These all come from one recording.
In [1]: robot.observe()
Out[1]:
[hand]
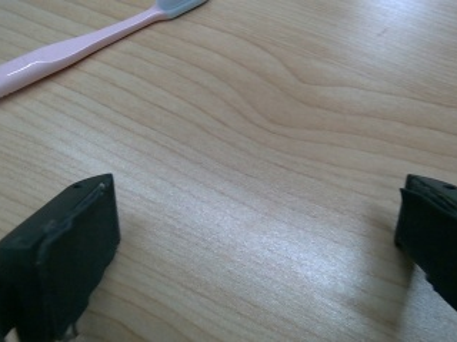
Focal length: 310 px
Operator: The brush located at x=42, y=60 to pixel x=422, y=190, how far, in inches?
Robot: 5.8
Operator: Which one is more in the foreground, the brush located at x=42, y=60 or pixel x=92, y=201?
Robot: pixel x=92, y=201
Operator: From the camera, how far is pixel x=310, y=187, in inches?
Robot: 4.2
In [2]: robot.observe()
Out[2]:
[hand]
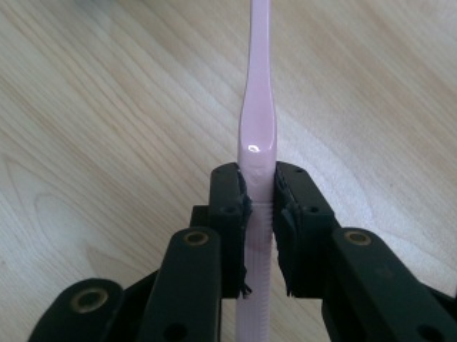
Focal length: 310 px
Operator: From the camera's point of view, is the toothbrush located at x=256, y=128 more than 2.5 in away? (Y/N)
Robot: Y
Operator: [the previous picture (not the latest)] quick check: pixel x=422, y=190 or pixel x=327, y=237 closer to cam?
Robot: pixel x=422, y=190
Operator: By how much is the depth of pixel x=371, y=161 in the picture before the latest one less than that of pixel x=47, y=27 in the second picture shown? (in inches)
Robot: 2.9
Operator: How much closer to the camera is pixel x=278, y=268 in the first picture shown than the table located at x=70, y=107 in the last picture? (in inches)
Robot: 3.4
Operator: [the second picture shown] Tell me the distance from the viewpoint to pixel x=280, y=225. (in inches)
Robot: 3.4
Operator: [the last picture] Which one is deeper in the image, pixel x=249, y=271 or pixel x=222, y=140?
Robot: pixel x=222, y=140
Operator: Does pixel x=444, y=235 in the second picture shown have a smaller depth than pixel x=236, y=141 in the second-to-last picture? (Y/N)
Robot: N
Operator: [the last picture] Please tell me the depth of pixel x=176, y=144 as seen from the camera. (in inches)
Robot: 7.0
